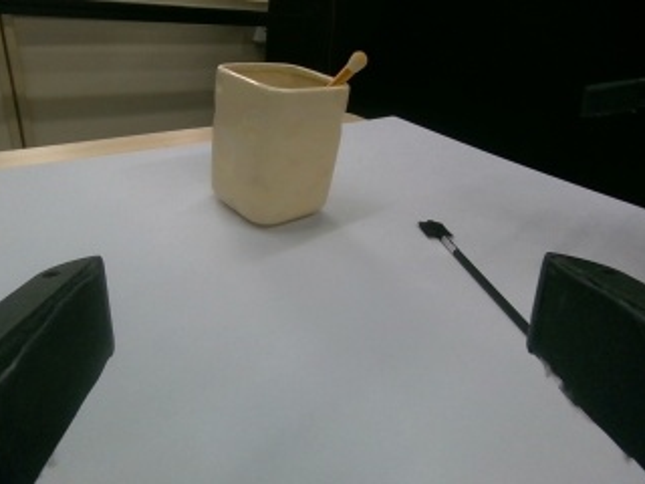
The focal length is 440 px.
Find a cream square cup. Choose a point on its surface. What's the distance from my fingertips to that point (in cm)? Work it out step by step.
Where the fingertips would meet: pixel (314, 271), depth ≈ 11.4 cm
Cream square cup: pixel (277, 105), depth ≈ 29.4 cm
Forward = object depth - fingertip depth = 29.4 - 11.4 = 18.0 cm
Right of the fingertips ≈ -0.9 cm
Down from the fingertips ≈ -9.9 cm
Total distance = sqrt(forward^2 + right^2 + down^2) = sqrt(18.0^2 + (-0.9)^2 + (-9.9)^2) = 20.6 cm
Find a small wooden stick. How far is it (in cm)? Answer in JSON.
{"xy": [357, 61], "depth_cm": 32.0}
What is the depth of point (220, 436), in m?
0.193
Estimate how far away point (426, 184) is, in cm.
47.5
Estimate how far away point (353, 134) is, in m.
0.598
